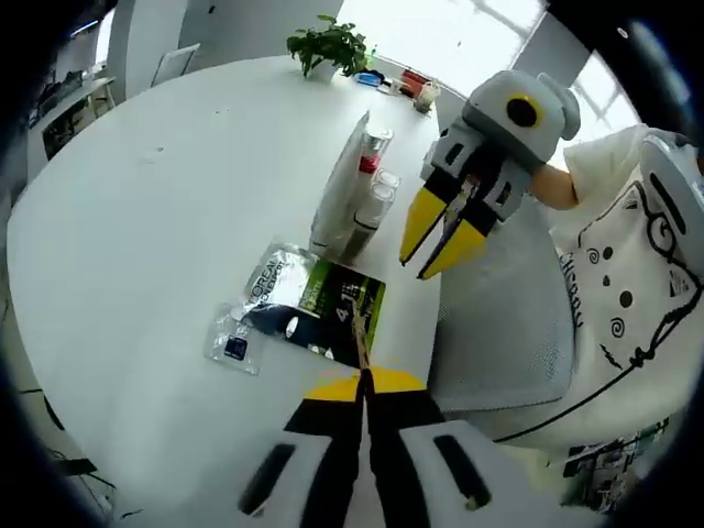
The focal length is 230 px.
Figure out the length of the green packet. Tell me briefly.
15.7 cm, roughly.
